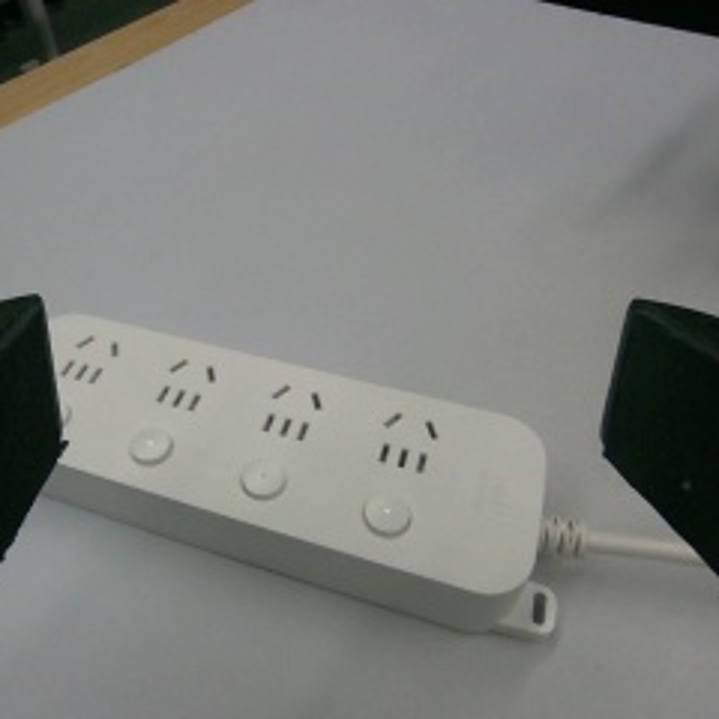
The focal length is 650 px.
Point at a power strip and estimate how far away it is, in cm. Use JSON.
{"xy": [349, 483], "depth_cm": 21.4}
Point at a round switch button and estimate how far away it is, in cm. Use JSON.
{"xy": [387, 513], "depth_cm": 20.4}
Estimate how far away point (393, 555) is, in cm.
19.7
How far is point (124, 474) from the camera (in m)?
0.221
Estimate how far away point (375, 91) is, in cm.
45.7
